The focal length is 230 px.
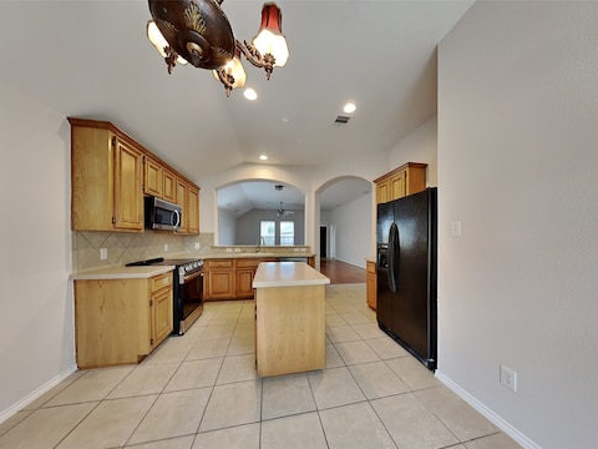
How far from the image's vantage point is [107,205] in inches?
89.3

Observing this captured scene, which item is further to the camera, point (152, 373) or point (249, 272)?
point (249, 272)

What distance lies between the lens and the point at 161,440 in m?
1.43

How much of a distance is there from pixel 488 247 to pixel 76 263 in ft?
11.3

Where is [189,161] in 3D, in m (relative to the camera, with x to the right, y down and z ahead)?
(-1.78, -1.04, 3.92)

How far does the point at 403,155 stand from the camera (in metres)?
3.82

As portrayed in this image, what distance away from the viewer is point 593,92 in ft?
3.37

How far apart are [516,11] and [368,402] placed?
2.74m

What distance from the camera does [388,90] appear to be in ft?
8.25

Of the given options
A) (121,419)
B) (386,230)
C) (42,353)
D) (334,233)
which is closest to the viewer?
(121,419)

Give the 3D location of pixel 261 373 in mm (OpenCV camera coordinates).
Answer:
(-311, 1253, 1984)

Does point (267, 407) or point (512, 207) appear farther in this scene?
point (267, 407)

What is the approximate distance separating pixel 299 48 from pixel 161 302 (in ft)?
9.29

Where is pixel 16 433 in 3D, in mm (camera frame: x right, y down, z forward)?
(-1741, 1292, 1515)

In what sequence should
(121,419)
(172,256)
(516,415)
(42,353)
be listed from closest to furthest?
(516,415), (121,419), (42,353), (172,256)

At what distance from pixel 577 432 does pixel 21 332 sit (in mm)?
3396

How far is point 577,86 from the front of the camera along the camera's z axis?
3.55 feet

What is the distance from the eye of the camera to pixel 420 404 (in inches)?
65.5

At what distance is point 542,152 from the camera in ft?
4.05

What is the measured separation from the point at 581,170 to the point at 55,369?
377cm

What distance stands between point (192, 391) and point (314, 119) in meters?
3.13

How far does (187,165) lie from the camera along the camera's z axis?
4.01 meters

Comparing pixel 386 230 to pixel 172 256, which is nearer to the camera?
pixel 386 230
